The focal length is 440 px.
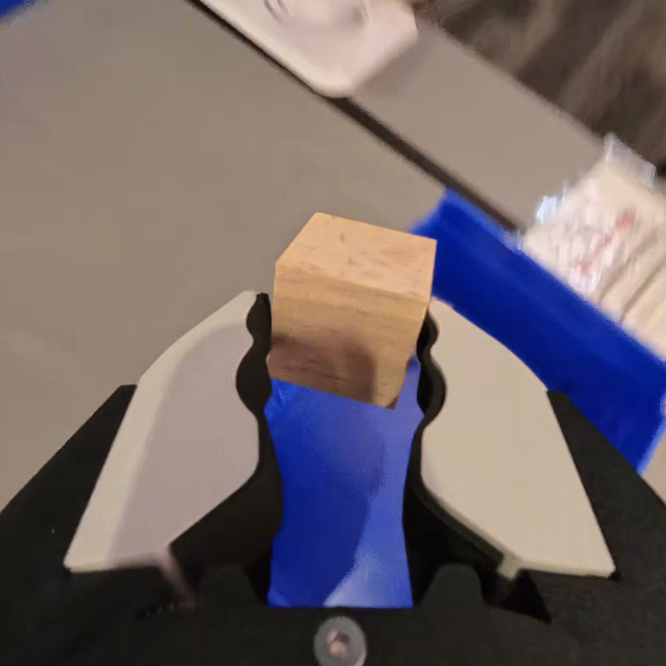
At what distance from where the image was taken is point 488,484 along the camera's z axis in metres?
0.07

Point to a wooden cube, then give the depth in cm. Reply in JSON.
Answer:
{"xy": [352, 312], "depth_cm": 11.3}

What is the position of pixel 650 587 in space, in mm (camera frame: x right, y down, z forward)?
(42, 34, 57)

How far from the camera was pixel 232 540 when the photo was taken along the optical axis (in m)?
0.07

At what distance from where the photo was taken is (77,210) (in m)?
0.39

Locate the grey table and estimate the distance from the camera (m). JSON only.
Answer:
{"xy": [54, 209], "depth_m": 0.390}

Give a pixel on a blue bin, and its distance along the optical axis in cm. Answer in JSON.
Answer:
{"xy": [552, 329], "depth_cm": 34.1}

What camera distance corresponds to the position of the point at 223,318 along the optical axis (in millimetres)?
113

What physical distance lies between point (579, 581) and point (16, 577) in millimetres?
74

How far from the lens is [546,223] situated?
1.469 ft

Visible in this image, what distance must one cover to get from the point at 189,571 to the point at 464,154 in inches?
19.07

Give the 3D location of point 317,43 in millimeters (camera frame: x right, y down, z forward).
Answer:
(-16, -310, 484)

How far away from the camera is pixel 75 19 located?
1.502ft

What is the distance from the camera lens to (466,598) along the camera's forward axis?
0.06 m

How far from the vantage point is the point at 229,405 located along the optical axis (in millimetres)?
86
